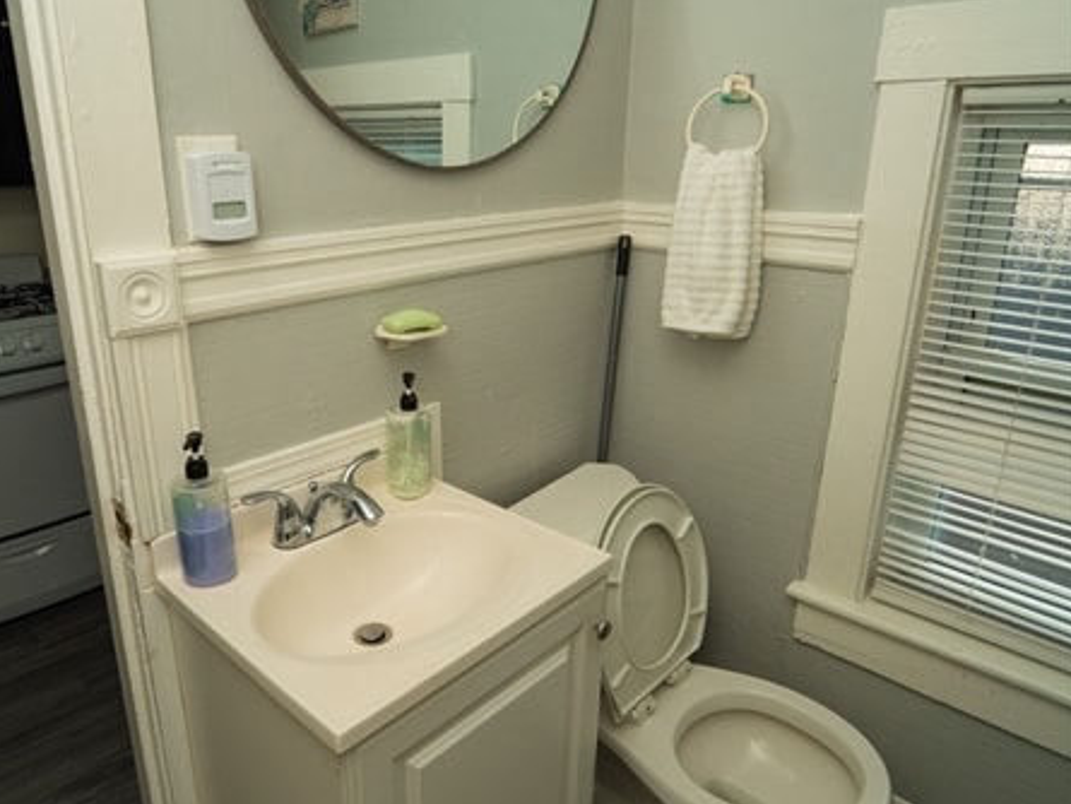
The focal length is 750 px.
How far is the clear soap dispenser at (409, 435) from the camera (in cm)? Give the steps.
Edges: (410, 370), (409, 500)
Physical size ≈ 22.3 cm
Size in pixels = √((410 − 409)² + (500 − 370)²) = 130 px
Distance = focal length × physical size / size in pixels = 750 × 22.3 / 130 = 128.7 cm
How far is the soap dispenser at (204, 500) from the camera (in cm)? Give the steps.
Edges: (193, 430), (212, 589)
Physical size ≈ 21.8 cm
Size in pixels = √((212 − 193)² + (589 − 430)²) = 160 px
Distance = focal length × physical size / size in pixels = 750 × 21.8 / 160 = 102.2 cm
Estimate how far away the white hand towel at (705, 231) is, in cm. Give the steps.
Edges: (727, 149), (705, 339)
Physical size ≈ 37.8 cm
Size in pixels = √((727 − 705)² + (339 − 149)²) = 191 px
Distance = focal length × physical size / size in pixels = 750 × 37.8 / 191 = 148.4 cm
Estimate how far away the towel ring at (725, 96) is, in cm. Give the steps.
Edges: (686, 119), (769, 119)
Physical size ≈ 15.7 cm
Size in pixels = 769 − 686 = 83 px
Distance = focal length × physical size / size in pixels = 750 × 15.7 / 83 = 141.9 cm
